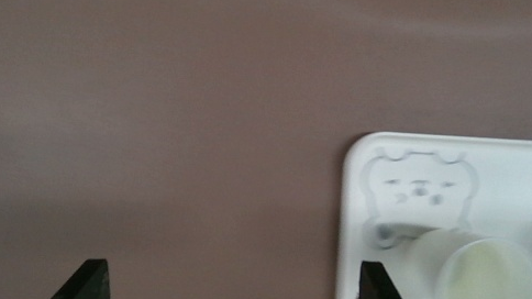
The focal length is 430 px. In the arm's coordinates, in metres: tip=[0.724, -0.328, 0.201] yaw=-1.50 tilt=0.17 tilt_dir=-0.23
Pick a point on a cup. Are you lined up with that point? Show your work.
Cup: at (488, 285)
Where the gripper would land: (237, 212)
Gap right in the picture ≈ 0.190 m
Gap up in the picture ≈ -0.054 m
Picture right, in the arm's axes = (cos(yaw), sin(yaw)) = (cos(-1.50), sin(-1.50)) = (0.071, -0.997)
Picture up, in the arm's axes = (-sin(yaw), cos(yaw)) = (0.997, 0.071)
Move = gap right × picture right + gap up × picture up = 0.190 × (0.071, -0.997) + (-0.054) × (0.997, 0.071) = (-0.040, -0.193) m
Goal = tip + move = (0.724, -0.328) + (-0.040, -0.193) = (0.684, -0.521) m
Distance to move = √((-0.040)² + (-0.193)²) = 0.197 m
Lined up (within 0.02 m)? 0.197 ≥ 0.02, so no
